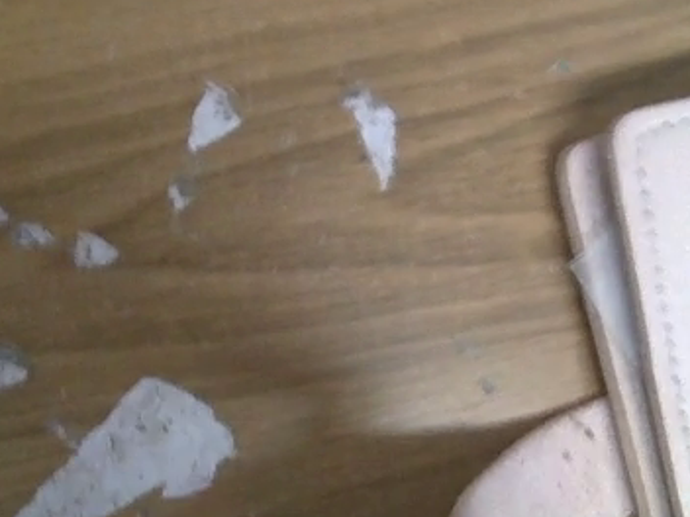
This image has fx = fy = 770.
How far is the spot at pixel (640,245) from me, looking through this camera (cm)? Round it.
12

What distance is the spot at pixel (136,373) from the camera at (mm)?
108

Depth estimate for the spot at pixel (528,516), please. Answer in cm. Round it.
12

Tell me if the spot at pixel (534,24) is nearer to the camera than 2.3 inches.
No

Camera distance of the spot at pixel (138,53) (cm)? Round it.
11

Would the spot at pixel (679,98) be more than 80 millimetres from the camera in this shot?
Yes

